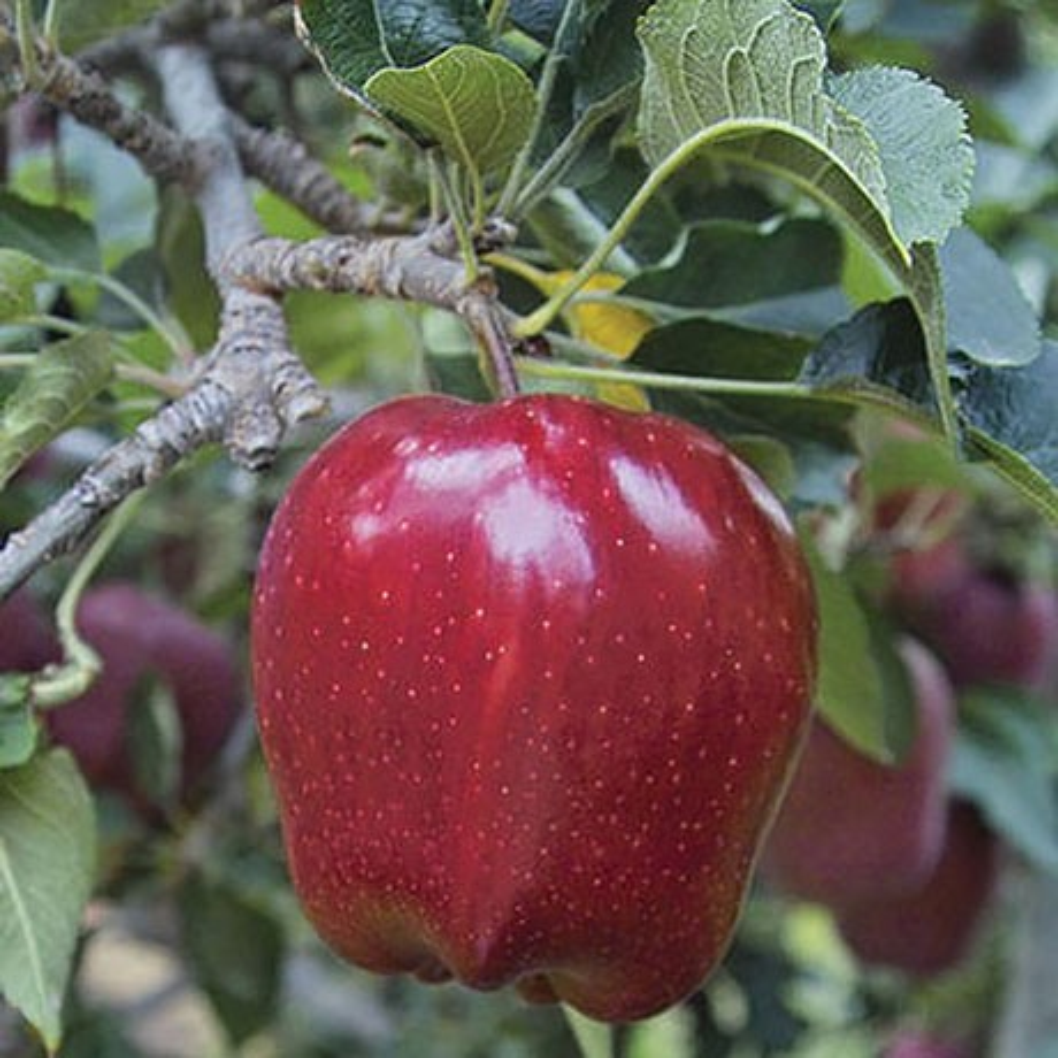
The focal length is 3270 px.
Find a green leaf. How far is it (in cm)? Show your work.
Location: (859, 670)
Edge pixels: (810, 541), (891, 762)
Size in the image = √((891 − 810)² + (762 − 541)²) = 235 px
Physical size ≈ 4.2 cm
Distance from the camera = focal length × physical size / size in the image = 3270 × 4.2 / 235 = 58.4 cm
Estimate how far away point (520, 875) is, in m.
0.433
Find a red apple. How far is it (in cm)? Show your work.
Location: (530, 695)
Edge pixels: (507, 401), (553, 999)
Size in the image = √((553 − 507)² + (999 − 401)²) = 600 px
Physical size ≈ 8.0 cm
Distance from the camera = focal length × physical size / size in the image = 3270 × 8.0 / 600 = 43.6 cm
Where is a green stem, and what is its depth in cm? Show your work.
Location: (65, 619)
Edge pixels: (51, 707), (129, 497)
Size in the image = √((129 − 51)² + (707 − 497)²) = 224 px
Physical size ≈ 3.3 cm
Distance from the camera = focal length × physical size / size in the image = 3270 × 3.3 / 224 = 48.2 cm
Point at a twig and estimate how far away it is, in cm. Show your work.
Location: (385, 279)
Edge pixels: (238, 247), (507, 316)
Size in the image = √((507 − 238)² + (316 − 247)²) = 278 px
Physical size ≈ 3.9 cm
Distance from the camera = focal length × physical size / size in the image = 3270 × 3.9 / 278 = 45.9 cm
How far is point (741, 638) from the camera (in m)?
0.436
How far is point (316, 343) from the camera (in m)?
0.691
